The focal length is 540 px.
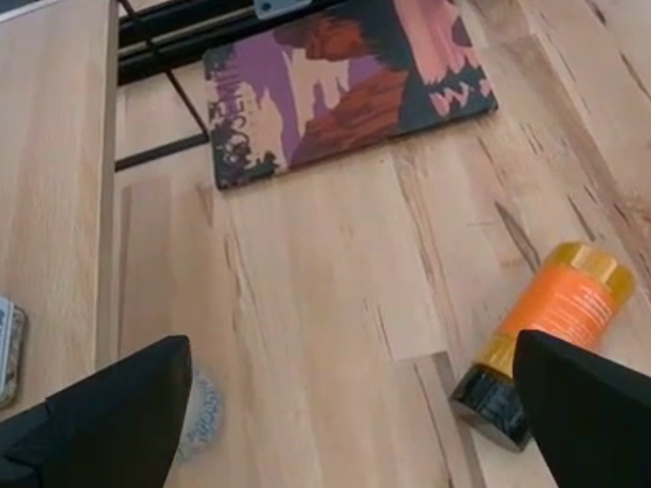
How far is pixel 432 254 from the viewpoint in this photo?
353mm

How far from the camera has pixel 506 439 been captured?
260mm

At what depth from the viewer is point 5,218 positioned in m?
0.247

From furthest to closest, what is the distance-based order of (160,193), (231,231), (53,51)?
(160,193) > (231,231) > (53,51)

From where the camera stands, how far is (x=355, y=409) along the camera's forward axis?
1.032 feet

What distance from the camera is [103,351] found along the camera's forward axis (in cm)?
20.7

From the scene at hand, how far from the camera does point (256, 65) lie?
1.515 ft

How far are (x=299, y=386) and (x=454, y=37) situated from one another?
0.290m

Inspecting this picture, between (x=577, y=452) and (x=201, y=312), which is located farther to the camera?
(x=201, y=312)

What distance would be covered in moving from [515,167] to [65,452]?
35.8 centimetres

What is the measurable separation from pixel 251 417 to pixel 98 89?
207 mm

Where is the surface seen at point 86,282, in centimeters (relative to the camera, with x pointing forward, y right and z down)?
(21.9, -10.0, 1.6)

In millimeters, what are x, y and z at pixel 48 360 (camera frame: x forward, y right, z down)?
(204, -108, 45)

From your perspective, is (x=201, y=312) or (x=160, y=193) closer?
(x=201, y=312)

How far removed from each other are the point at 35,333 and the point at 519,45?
393mm

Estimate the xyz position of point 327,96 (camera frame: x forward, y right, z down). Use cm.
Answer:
(42.8, 0.1, -11.6)

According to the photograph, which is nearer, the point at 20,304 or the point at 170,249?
the point at 20,304

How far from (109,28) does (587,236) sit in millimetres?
312

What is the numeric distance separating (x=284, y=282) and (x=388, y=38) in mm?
220

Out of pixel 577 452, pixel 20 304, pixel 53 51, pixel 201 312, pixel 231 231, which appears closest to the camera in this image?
pixel 577 452

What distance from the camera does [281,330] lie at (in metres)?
0.349

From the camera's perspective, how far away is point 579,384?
88mm

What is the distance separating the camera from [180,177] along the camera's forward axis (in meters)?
0.433
